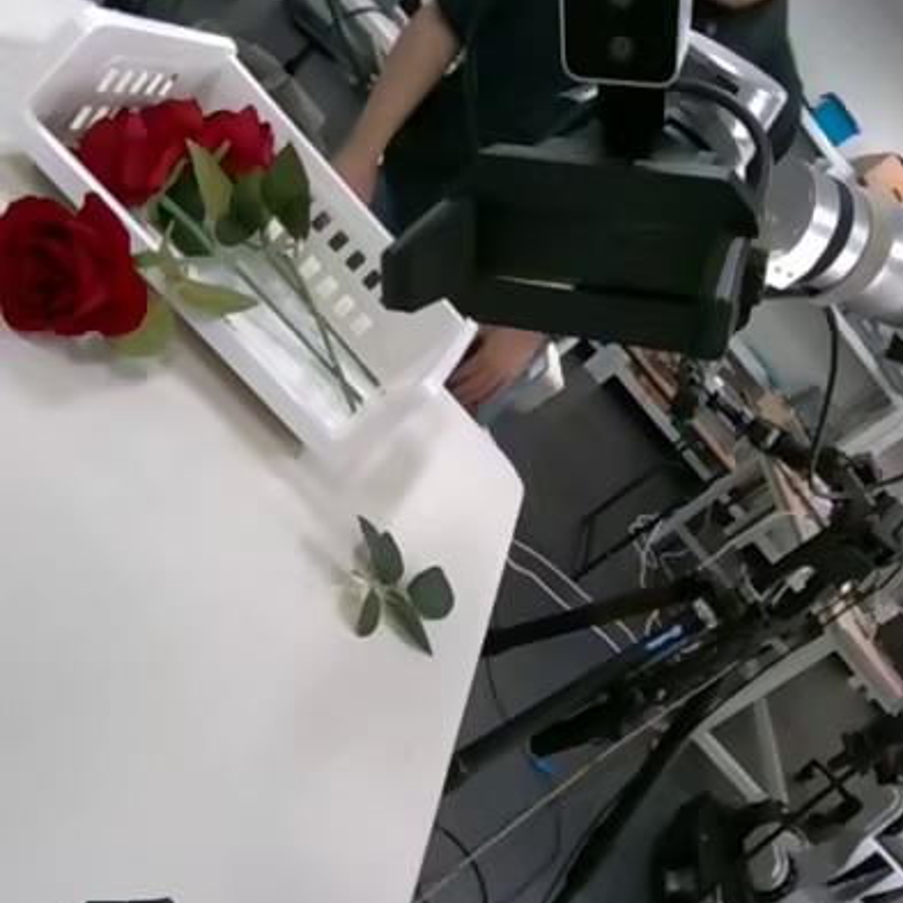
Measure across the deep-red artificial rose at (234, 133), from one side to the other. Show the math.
Actual size ~ 5.2 cm
Opposite edges: (229, 111), (244, 171)
Apparent size = sqrt((244 - 229)**2 + (171 - 111)**2) = 62 px
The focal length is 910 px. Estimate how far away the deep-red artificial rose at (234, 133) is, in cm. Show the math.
Depth = focal length * actual size / apparent size = 910 * 5.2 / 62 = 76.3 cm
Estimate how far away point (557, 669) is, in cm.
270.5
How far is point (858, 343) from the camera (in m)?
5.807
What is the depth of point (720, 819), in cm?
241.2
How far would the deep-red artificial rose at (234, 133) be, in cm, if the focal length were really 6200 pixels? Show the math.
Depth = focal length * actual size / apparent size = 6200 * 5.2 / 62 = 520.0 cm
